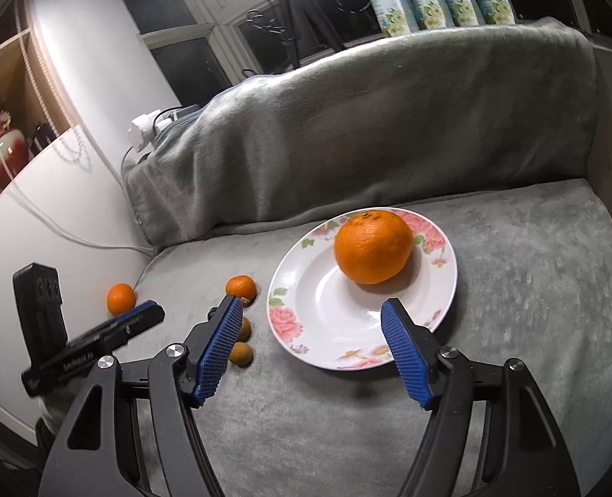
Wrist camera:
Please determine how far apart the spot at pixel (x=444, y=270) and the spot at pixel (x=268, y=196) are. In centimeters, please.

Straight line: 26.3 centimeters.

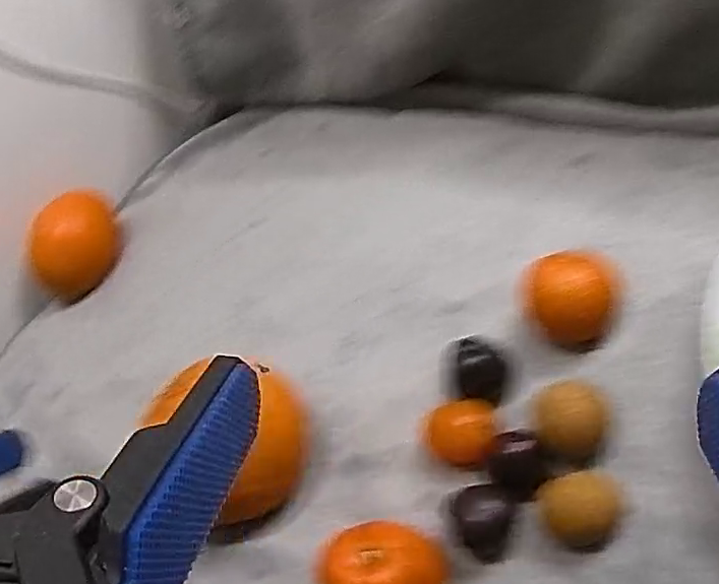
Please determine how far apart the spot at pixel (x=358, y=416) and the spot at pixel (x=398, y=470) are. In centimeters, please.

Straight line: 3.3 centimeters.

